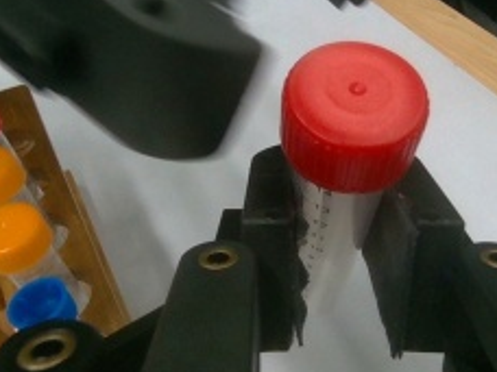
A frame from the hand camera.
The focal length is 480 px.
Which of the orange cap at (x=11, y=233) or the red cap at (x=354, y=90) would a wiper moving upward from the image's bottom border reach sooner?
The orange cap
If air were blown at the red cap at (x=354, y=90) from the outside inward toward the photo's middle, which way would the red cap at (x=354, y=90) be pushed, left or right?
Left
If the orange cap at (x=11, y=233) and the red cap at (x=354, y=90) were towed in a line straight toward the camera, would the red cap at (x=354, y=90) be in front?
Yes
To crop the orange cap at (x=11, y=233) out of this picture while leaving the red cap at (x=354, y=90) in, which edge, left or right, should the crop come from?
Left
